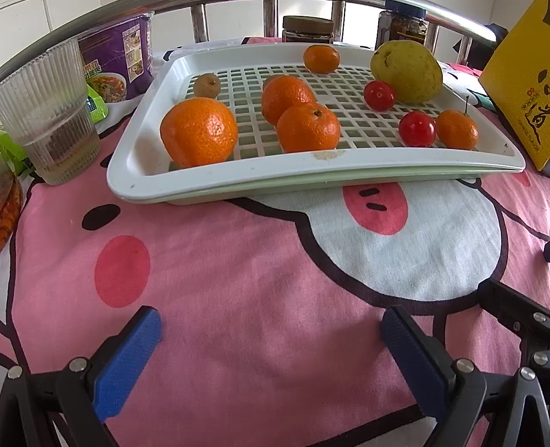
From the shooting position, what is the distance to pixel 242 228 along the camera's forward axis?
0.463ft

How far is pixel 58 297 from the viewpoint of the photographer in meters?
0.108

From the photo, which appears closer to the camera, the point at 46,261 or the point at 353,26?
the point at 46,261

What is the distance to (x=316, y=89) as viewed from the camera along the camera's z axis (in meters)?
0.233

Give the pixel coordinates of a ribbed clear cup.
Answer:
(49, 117)

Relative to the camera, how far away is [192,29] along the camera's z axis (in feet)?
1.331

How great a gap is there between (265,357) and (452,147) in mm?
200

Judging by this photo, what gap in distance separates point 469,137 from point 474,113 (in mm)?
70

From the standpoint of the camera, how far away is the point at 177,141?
124mm

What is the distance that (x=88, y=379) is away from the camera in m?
0.055

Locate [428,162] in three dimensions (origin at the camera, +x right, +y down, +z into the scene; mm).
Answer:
(82, -33, 122)

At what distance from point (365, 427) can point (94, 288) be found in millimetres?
147

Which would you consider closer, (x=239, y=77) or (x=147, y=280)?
(x=147, y=280)

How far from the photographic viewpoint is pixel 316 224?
0.143m

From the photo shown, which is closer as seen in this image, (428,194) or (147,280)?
(147,280)

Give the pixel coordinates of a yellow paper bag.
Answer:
(549, 83)

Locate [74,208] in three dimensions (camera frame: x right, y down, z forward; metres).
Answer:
(-0.145, -0.012, 0.150)

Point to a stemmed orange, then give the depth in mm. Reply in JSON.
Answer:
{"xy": [457, 129], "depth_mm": 159}

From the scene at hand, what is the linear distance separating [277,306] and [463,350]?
0.323 ft

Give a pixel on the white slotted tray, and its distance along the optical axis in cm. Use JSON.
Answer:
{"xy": [318, 158], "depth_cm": 11.9}

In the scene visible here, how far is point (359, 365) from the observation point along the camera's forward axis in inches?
3.78

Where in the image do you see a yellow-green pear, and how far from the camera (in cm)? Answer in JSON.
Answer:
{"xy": [407, 71], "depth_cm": 18.8}

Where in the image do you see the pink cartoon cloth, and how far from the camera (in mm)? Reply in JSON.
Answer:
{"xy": [241, 263], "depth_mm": 128}
